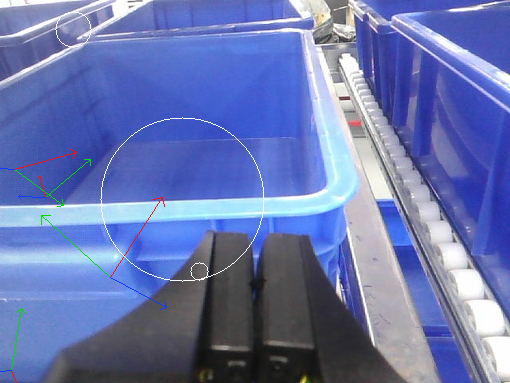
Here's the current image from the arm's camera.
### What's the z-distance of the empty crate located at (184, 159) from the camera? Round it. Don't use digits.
twenty-three inches

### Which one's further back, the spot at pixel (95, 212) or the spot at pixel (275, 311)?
the spot at pixel (95, 212)

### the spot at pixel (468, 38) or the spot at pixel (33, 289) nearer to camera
the spot at pixel (33, 289)

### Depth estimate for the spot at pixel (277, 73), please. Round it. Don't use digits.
twenty-two inches

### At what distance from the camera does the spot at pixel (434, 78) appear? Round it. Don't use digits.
seventeen inches

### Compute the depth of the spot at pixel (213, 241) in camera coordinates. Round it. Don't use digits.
five inches

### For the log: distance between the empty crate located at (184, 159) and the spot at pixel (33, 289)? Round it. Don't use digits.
fifteen inches

